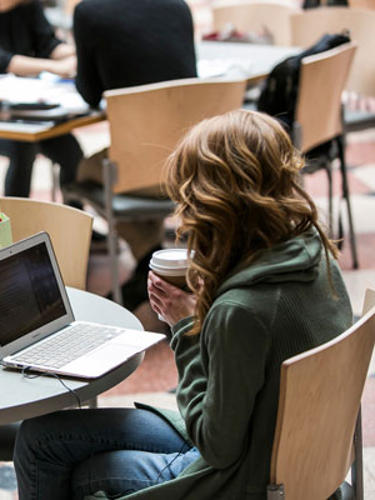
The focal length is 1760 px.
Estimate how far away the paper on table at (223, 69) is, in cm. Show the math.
Opposite edges: (197, 68), (248, 68)
True size ~ 19.4 cm
Size in the image = 248 - 197 = 51 px
Depth = focal length * true size / size in the image = 1760 * 19.4 / 51 = 669.5 cm
